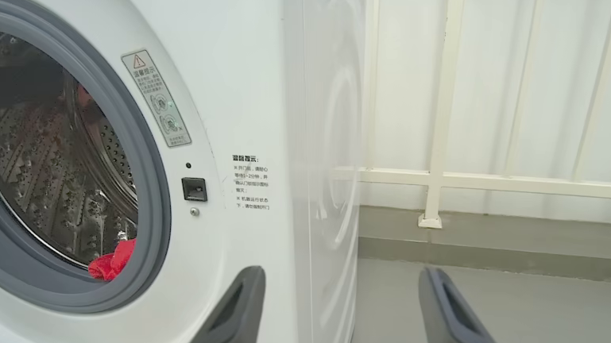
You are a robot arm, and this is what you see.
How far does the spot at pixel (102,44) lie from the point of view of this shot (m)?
Roughly 0.331 m
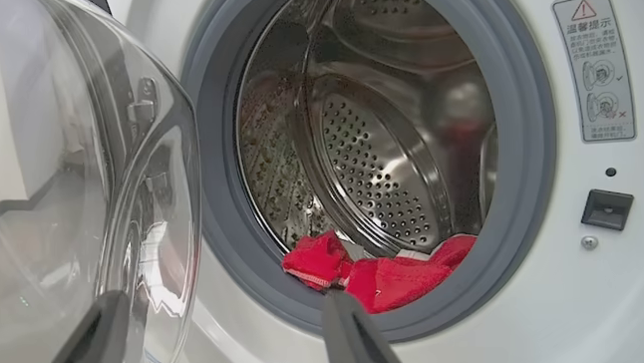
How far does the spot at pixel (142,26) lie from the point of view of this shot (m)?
Roughly 0.459 m
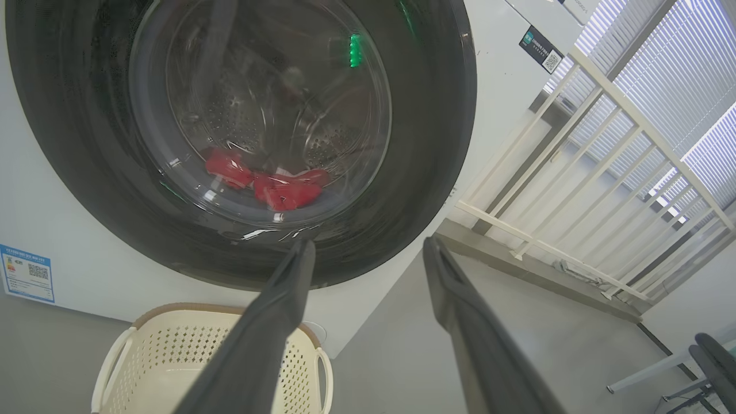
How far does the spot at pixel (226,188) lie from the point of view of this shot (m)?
Roughly 0.416 m
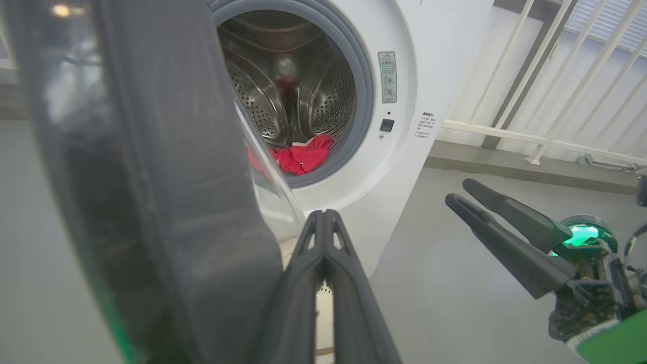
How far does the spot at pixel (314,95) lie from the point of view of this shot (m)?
Roughly 0.741 m
